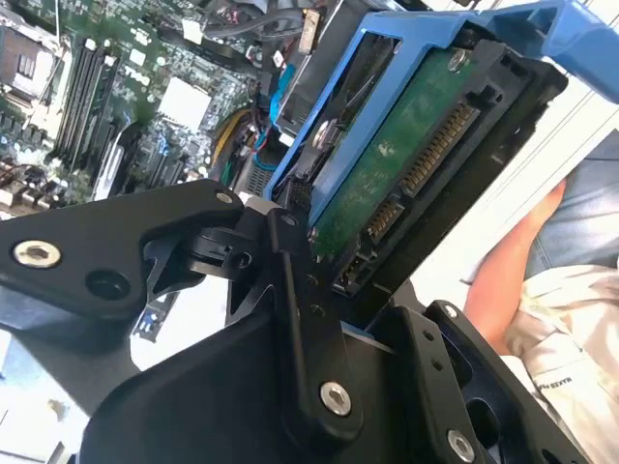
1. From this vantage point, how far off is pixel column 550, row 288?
approximately 72.8 centimetres
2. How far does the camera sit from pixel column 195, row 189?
approximately 10.4 centimetres
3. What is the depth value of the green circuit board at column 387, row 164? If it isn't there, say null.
approximately 10.6 centimetres
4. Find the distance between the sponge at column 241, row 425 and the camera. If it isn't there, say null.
null
